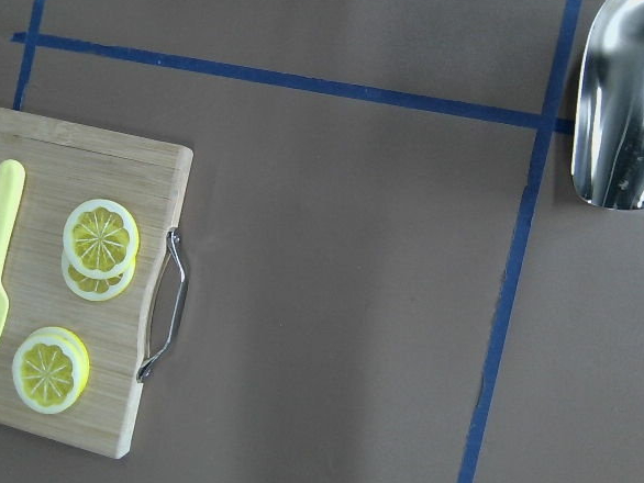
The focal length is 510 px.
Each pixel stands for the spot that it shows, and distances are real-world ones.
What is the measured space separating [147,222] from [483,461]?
29.7 centimetres

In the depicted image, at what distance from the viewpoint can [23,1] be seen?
409mm

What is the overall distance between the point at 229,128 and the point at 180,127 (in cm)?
3.9

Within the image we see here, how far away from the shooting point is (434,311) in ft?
1.20

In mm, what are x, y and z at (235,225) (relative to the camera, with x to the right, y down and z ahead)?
(-65, -12, 384)

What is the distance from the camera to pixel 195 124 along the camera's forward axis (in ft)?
1.28

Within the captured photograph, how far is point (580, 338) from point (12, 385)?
423 mm

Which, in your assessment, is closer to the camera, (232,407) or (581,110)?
(581,110)

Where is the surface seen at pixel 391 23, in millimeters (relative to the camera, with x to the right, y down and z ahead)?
(51, -159, 371)

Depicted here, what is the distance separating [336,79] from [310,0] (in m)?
0.06

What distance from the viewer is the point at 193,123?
15.32 inches

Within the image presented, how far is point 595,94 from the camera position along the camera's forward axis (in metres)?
0.33

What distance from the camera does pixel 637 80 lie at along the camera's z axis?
32.7cm

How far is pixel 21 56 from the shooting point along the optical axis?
1.340ft

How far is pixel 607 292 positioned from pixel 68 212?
394mm

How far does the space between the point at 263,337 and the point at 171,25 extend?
0.25 m

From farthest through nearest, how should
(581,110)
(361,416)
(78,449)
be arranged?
(78,449) > (361,416) > (581,110)

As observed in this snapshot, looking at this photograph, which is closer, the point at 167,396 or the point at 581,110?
the point at 581,110

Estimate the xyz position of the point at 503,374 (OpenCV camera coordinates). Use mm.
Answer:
(128, 94, 359)

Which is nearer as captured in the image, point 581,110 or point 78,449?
point 581,110

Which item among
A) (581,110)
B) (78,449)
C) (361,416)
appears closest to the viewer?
(581,110)

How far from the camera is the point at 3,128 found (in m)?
0.39

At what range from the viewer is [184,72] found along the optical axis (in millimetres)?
391
